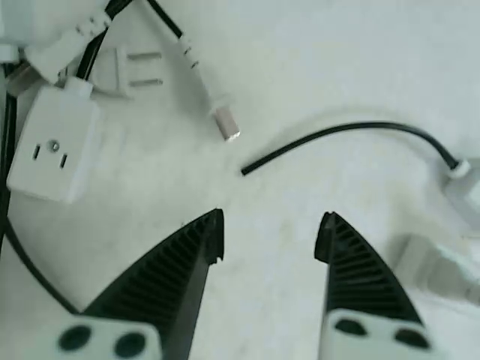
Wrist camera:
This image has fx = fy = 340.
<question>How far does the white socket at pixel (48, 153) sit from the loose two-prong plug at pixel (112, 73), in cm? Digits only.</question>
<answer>5.1</answer>
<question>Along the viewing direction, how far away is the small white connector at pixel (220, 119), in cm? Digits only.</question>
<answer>17.8</answer>
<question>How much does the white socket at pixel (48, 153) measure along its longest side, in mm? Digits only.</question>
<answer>59</answer>
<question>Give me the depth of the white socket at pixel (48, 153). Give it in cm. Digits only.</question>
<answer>15.9</answer>
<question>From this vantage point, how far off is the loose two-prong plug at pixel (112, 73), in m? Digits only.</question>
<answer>0.175</answer>
